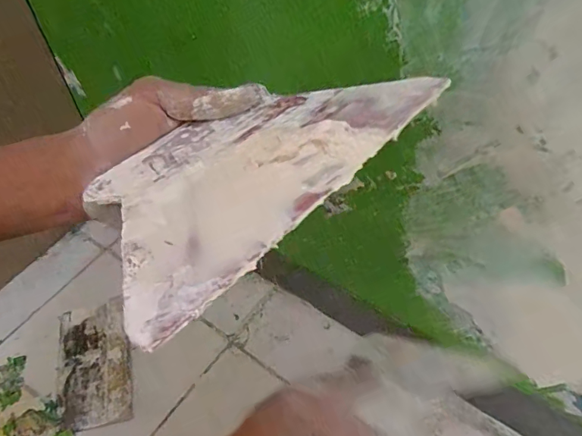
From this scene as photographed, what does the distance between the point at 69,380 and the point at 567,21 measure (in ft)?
2.238

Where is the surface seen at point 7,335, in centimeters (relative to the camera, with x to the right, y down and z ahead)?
(-46.0, 19.0, 64.6)

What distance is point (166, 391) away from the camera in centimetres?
60.3

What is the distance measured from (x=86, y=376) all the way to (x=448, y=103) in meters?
0.592

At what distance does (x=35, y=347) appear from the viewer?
63.4 centimetres

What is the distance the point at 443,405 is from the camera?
0.594m

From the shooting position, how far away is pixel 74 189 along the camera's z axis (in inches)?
10.58

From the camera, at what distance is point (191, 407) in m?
0.592

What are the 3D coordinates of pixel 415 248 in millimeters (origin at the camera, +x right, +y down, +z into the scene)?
(123, 33, 459)

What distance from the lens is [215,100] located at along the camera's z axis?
0.271 meters

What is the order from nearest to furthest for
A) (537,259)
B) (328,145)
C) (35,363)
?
(328,145)
(537,259)
(35,363)

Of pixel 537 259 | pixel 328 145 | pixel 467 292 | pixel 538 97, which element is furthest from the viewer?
pixel 467 292

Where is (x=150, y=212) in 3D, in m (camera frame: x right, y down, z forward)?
(-0.073, -0.003, 0.217)

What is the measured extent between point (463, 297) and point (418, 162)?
0.166m

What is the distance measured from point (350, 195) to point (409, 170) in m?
0.079

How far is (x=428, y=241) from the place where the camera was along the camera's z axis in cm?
44.2

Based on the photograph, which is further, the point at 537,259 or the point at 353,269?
the point at 353,269

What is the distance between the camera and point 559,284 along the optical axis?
0.384m

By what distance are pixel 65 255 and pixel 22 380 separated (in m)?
0.233

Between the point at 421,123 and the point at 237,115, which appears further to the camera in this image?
the point at 421,123

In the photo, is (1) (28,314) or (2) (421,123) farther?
(1) (28,314)

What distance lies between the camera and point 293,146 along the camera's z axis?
0.760 ft

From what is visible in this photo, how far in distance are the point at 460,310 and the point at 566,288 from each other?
0.117 meters
